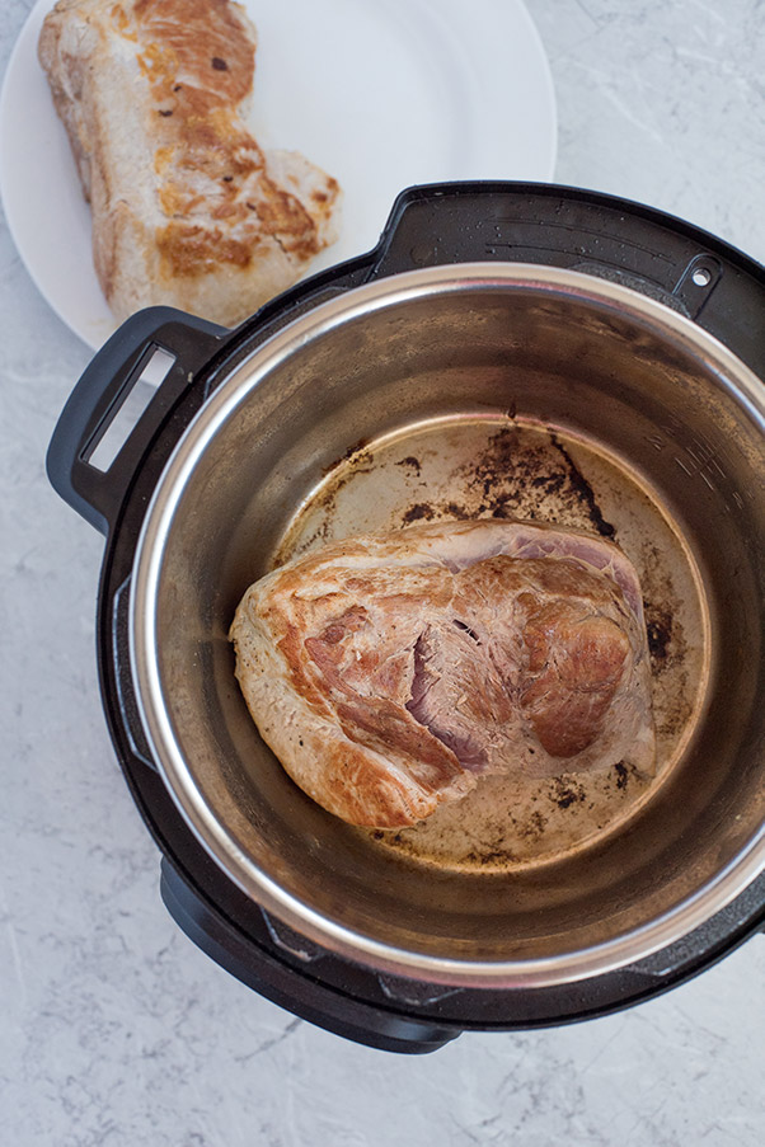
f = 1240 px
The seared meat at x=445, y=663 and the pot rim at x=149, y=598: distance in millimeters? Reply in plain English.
It's about 112 mm.
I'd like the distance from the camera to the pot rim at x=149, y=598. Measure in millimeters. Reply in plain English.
It's roughly 411 mm from the lens.
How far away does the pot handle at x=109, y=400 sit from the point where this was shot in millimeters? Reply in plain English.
444 mm or so.
